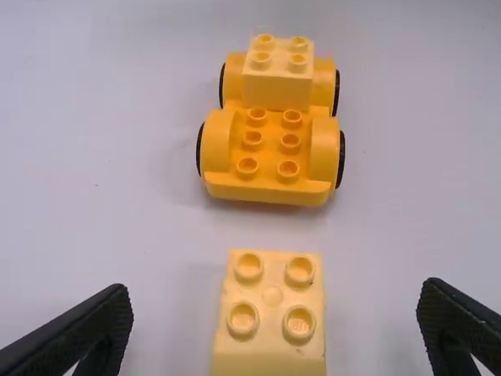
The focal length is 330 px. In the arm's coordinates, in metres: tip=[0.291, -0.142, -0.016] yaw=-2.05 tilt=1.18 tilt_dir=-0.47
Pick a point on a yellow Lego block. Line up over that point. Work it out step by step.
Yellow Lego block: pixel (270, 328)
Going straight down, the gripper lands at: (275, 307)
Offset right in the image ~ -0.002 m
Offset up in the image ~ -0.005 m
Image right, in the arm's axes = (cos(yaw), sin(yaw)) = (cos(-2.05), sin(-2.05)) = (-0.461, -0.887)
Image up, in the arm's axes = (-sin(yaw), cos(yaw)) = (0.887, -0.461)
Move = offset right * image right + offset up * image up = -0.002 * (-0.461, -0.887) + (-0.005) * (0.887, -0.461) = (-0.004, 0.004) m
New position = tip + move = (0.291, -0.142) + (-0.004, 0.004) = (0.287, -0.138) m
Length of the move = sqrt((-0.004)**2 + 0.004**2) = 0.006 m
Lined up already (within 0.02 m)? 0.006 < 0.02, so yes
